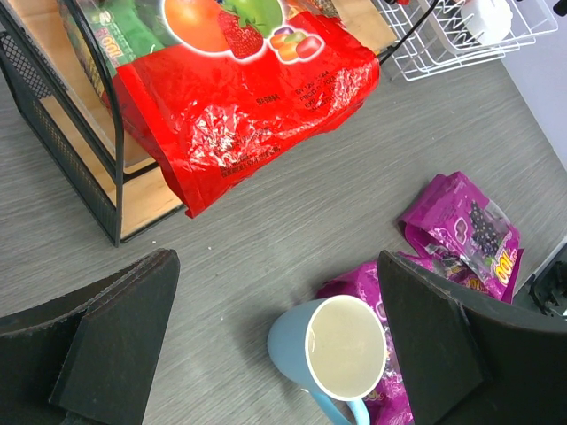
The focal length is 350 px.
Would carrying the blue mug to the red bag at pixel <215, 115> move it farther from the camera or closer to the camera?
closer
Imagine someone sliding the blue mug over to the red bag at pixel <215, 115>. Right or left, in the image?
left
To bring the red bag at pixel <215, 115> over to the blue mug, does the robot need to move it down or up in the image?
down
